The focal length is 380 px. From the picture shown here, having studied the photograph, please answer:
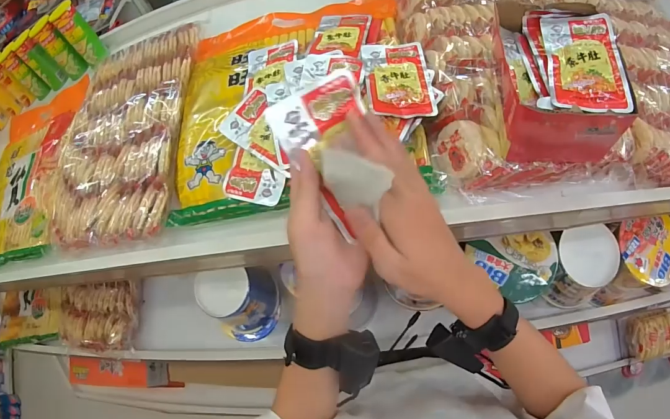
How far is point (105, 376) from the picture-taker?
967mm

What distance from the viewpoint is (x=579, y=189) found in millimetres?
457

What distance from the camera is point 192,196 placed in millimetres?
519

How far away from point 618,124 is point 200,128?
560 mm

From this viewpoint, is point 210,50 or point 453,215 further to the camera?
point 210,50

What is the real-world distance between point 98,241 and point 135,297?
330 mm

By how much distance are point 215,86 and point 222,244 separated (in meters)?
0.274

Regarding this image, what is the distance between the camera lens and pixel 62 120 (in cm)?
70.1

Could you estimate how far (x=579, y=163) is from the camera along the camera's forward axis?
422mm

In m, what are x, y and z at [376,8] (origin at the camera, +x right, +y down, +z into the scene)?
(0.068, -0.373, 0.635)

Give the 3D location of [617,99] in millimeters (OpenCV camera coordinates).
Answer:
(277, -119, 293)

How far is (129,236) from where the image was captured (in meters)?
0.513

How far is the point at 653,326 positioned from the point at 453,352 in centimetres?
96.0

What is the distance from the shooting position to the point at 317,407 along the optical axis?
38.0cm

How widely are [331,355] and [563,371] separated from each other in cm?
26.0

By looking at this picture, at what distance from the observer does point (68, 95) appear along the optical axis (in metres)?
0.708

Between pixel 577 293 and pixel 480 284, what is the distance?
0.281 meters

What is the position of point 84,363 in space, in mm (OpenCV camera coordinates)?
(-831, 469, 967)

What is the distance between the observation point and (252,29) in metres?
0.664
